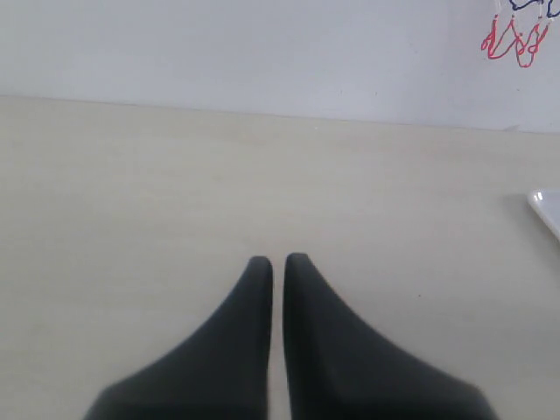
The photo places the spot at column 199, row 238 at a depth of 426 mm.
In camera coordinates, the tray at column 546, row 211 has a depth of 483 mm.
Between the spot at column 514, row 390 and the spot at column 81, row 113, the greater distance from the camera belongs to the spot at column 81, row 113.
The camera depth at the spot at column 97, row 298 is 356 mm.
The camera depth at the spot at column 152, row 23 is 619 mm.
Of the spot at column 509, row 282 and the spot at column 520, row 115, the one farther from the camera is the spot at column 520, row 115.
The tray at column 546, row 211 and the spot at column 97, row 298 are 468 mm apart.
